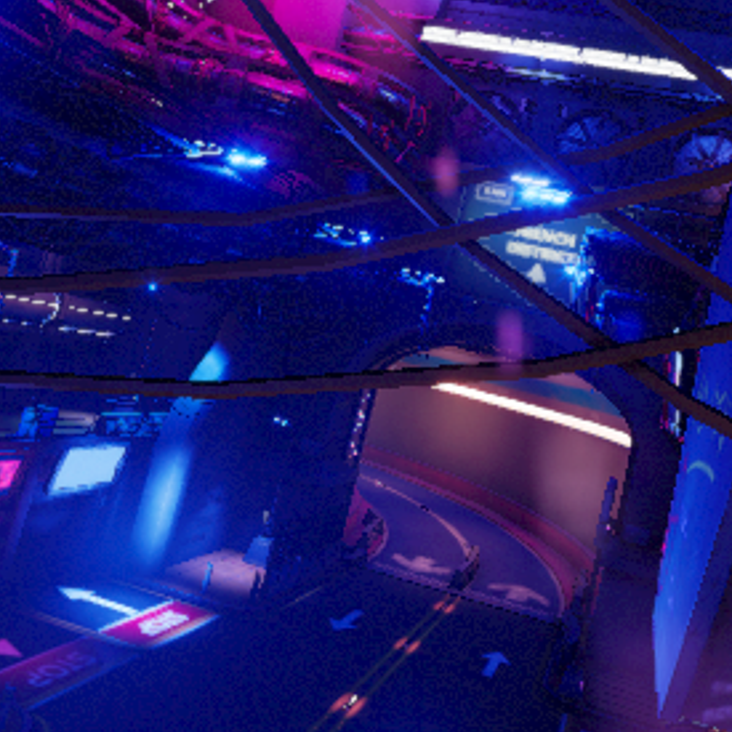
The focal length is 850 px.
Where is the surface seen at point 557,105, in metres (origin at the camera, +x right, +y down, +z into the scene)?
(9.21, -12.53, 38.33)

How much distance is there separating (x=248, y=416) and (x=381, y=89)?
49.6ft

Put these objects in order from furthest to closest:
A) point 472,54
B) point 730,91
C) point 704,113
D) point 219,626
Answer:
point 472,54, point 219,626, point 704,113, point 730,91

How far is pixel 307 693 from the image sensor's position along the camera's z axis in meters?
26.4

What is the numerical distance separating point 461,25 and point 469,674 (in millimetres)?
27607

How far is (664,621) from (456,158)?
33.6 m

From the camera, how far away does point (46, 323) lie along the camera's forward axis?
35563mm

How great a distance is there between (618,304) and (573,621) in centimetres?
1673

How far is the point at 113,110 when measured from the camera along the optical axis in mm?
13710

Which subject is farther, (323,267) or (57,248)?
(57,248)

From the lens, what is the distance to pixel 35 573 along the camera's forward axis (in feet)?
104

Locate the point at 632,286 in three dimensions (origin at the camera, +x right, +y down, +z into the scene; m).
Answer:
(6.42, -1.98, 19.60)

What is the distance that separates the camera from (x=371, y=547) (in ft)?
149

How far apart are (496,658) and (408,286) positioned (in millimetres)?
14185

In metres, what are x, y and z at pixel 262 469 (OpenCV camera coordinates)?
(-4.16, 4.12, 38.75)

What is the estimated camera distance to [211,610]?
3164cm

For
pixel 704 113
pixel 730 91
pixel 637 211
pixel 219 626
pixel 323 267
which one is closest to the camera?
pixel 730 91

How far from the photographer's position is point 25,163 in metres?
16.5

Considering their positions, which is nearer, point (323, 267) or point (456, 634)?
point (323, 267)

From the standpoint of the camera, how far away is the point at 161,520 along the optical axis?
3326 centimetres

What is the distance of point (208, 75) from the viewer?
97.3 ft

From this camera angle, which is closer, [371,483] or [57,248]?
[57,248]

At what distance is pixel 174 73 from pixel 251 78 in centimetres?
275
